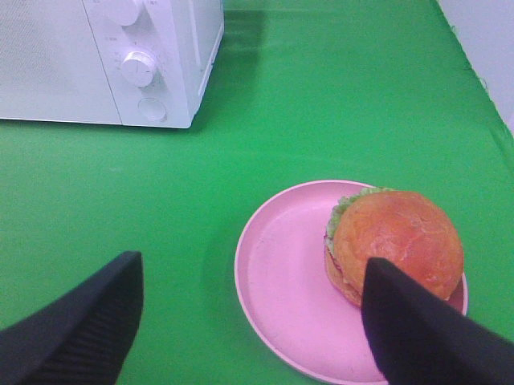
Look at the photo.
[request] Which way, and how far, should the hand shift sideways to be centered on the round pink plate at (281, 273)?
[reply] Right: 1.1 inches
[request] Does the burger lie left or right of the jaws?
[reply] Right
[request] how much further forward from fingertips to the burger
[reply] 6.5 inches
